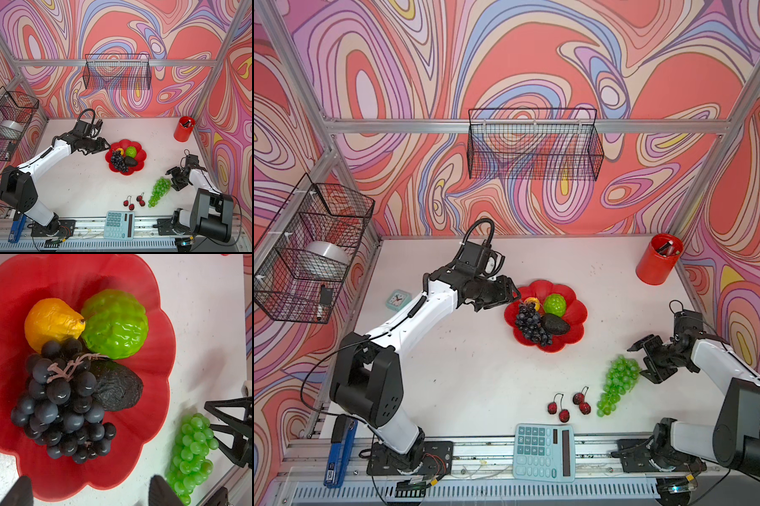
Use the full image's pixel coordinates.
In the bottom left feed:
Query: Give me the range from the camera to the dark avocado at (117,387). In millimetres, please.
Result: Approx. 248 mm
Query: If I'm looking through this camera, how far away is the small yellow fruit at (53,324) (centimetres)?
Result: Approx. 19.3 cm
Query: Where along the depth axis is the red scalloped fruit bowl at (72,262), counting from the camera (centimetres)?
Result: Approx. 22.3 cm
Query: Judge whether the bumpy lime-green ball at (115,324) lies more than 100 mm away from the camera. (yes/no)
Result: Yes
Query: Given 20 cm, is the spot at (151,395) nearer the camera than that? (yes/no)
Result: No
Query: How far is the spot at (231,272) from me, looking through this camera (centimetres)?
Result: Approx. 54.0 cm
